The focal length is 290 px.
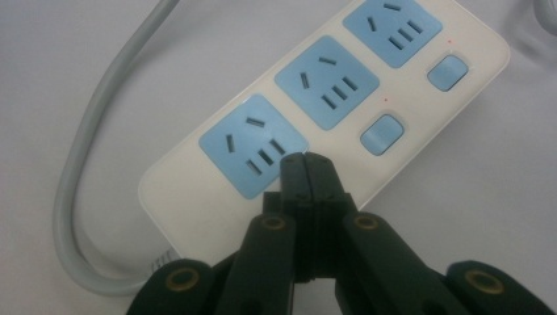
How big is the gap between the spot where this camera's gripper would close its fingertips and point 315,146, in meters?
0.014

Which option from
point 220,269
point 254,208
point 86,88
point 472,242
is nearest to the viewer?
point 220,269

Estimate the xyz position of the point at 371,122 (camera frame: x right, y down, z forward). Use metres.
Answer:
(0.039, -0.015, 0.120)

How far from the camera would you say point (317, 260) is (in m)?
0.080

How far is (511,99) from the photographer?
0.152 m

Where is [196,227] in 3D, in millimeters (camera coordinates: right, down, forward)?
(-32, 27, 111)

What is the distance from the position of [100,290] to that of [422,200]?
15.3 centimetres

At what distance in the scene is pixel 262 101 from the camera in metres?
0.122

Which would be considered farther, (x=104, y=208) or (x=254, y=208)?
(x=104, y=208)

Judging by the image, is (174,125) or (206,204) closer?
(206,204)

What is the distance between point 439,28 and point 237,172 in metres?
0.113

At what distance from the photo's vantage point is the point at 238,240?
109 mm

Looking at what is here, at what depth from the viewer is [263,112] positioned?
121 millimetres

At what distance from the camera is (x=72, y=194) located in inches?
5.65

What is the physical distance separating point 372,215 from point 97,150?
0.475 feet

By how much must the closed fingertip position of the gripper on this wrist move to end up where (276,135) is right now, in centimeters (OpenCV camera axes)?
(-0.9, -1.5, 0.6)

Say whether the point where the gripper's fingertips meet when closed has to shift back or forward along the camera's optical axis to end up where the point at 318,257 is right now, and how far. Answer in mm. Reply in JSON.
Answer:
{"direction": "back", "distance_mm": 33}

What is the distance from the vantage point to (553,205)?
0.138 metres

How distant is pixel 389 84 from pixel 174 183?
0.328 ft

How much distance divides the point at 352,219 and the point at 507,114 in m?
0.135

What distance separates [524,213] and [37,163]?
0.820 feet

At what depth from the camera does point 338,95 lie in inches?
4.83

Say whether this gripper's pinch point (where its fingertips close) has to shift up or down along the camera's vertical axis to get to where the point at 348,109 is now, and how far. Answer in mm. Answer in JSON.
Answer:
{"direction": "up", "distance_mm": 27}

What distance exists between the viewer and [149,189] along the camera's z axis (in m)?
0.116

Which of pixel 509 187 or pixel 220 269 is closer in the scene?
pixel 220 269

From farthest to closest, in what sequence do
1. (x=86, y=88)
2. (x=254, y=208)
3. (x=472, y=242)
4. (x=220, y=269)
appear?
(x=86, y=88) → (x=472, y=242) → (x=254, y=208) → (x=220, y=269)

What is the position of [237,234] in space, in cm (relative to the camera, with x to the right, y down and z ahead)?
(-1.6, 3.0, 11.0)
